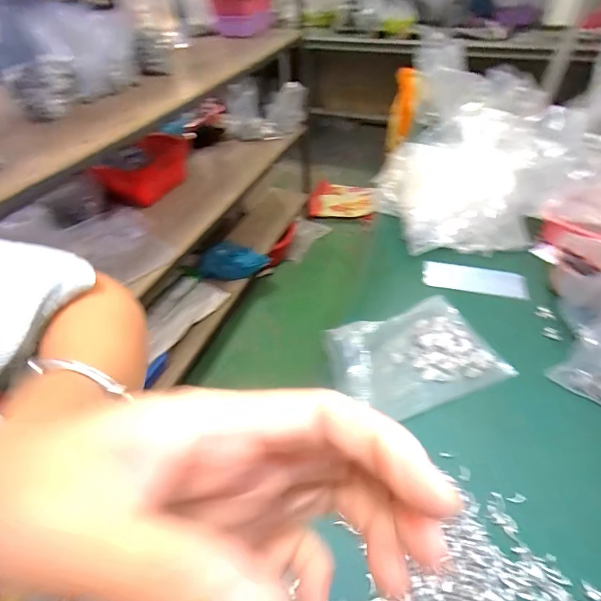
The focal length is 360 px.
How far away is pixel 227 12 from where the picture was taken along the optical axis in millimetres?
1279

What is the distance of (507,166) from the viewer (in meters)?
0.80

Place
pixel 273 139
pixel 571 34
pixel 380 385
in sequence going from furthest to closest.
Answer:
pixel 273 139
pixel 571 34
pixel 380 385

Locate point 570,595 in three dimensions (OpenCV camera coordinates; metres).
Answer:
(0.309, 0.337, 0.413)

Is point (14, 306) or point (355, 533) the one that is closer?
point (14, 306)

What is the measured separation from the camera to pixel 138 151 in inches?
52.58

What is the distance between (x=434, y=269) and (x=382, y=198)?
269 mm

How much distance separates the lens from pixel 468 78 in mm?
1202

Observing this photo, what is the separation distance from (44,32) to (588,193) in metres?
1.29

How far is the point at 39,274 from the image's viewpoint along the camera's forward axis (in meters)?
0.23

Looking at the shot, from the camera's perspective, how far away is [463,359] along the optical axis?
632 millimetres

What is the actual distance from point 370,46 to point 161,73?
1.52 m

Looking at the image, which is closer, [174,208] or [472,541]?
[472,541]

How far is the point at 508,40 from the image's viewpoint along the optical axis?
74.34 inches

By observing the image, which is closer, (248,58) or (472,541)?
(472,541)

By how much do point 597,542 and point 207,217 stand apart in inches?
50.52

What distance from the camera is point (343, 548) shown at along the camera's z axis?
44.6 centimetres

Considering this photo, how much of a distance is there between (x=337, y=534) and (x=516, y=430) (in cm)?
33.1

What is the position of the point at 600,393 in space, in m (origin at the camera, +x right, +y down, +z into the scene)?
(0.479, 0.149, 0.578)

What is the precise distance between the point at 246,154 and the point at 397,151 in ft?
2.40

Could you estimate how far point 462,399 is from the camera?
1.927ft

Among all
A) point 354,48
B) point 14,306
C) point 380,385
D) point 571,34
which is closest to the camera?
point 14,306

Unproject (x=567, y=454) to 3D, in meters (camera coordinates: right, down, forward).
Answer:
(0.408, 0.235, 0.552)
